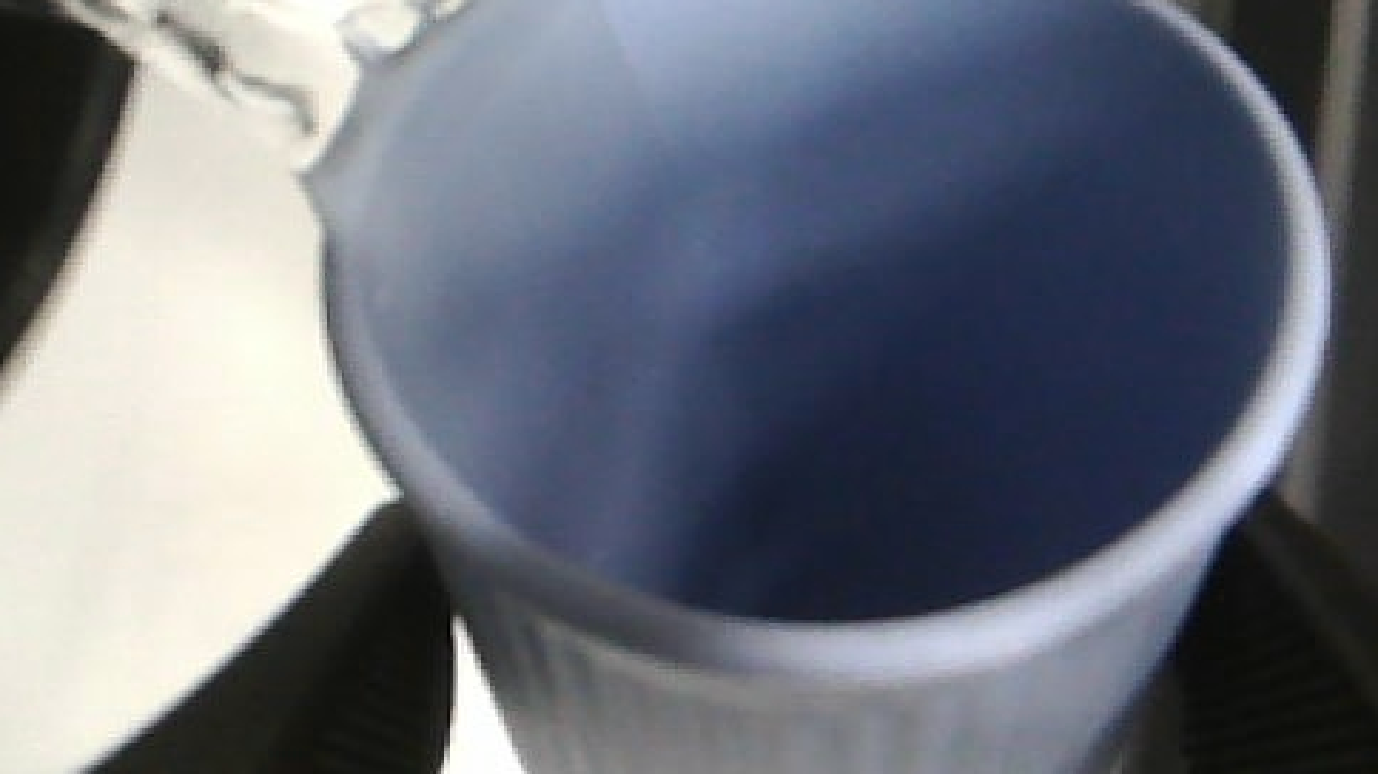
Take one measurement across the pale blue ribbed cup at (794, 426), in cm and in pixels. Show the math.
Real size ≈ 6.6 cm
Edge pixels: (365, 426), (1294, 426)
Size in the image = 1294 − 365 = 929 px
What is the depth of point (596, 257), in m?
0.147
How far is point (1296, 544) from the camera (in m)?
0.101
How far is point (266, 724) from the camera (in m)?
0.080
